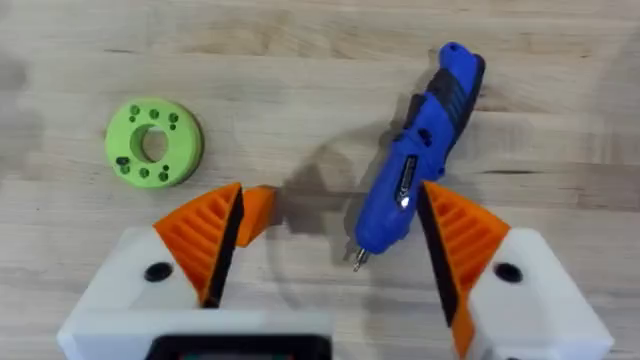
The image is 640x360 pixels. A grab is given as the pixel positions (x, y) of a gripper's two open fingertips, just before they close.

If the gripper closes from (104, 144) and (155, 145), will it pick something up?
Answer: Yes

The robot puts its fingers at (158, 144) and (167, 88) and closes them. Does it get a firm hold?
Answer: Yes

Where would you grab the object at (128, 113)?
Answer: [[158, 141], [163, 90]]

